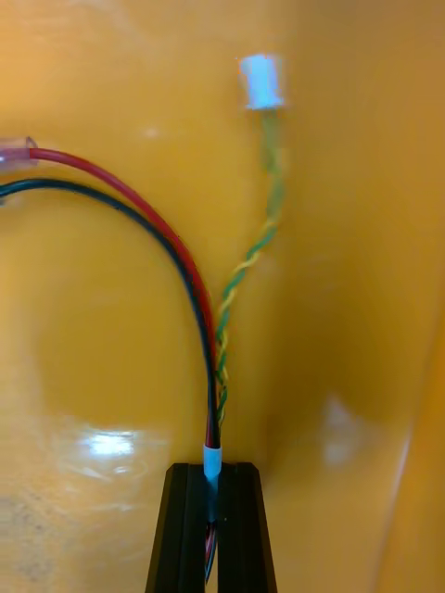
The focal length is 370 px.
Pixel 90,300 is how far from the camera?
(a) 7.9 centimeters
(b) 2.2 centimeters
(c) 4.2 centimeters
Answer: a
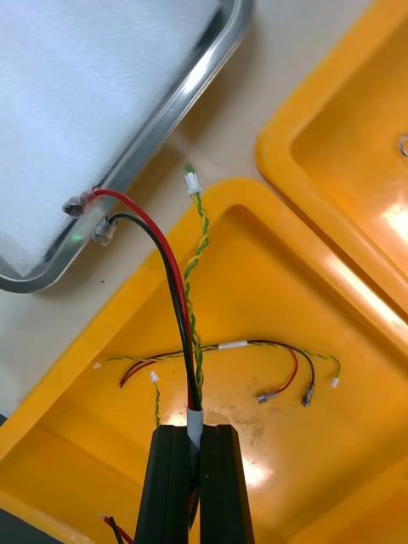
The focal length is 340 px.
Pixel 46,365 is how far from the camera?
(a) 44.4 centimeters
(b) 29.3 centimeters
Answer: b
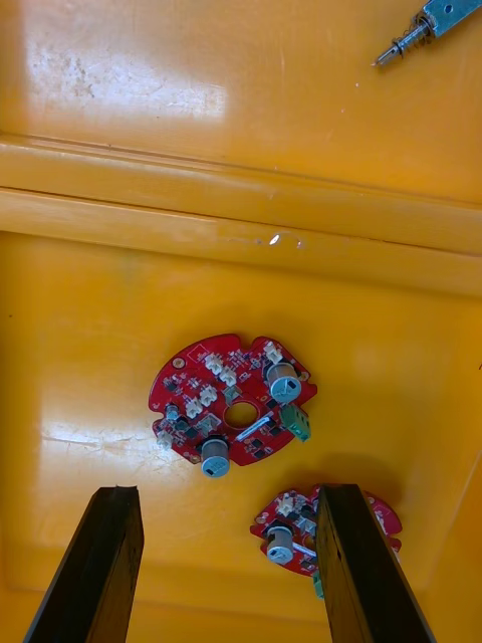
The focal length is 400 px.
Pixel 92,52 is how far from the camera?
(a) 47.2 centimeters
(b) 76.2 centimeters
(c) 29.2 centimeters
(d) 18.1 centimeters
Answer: d
